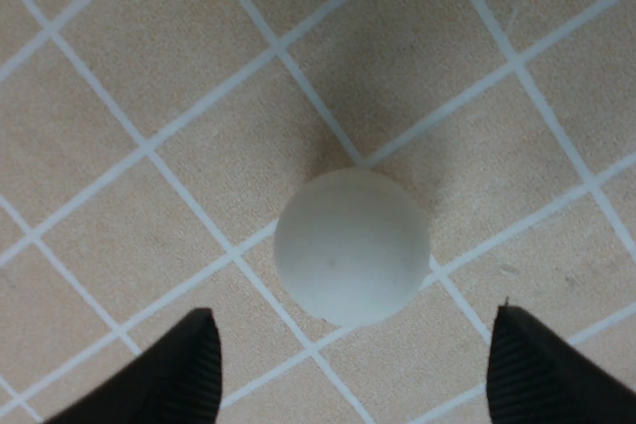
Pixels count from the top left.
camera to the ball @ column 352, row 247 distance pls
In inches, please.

5.1

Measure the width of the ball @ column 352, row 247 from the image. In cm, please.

3.7

